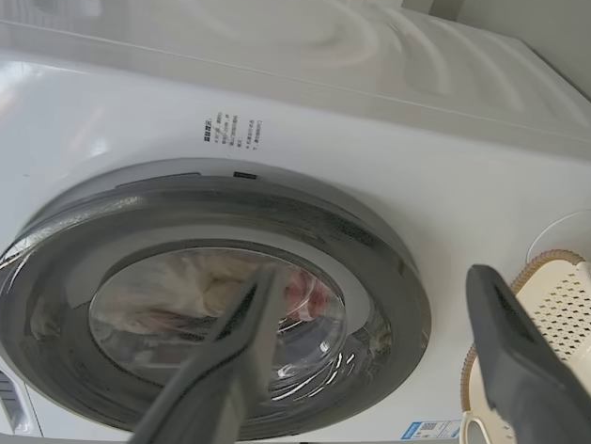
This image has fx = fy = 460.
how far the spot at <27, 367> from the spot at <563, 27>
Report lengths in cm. 85.9 cm
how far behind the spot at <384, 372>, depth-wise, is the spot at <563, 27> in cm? 10.2 cm
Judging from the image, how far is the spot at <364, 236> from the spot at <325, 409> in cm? 34.5 cm
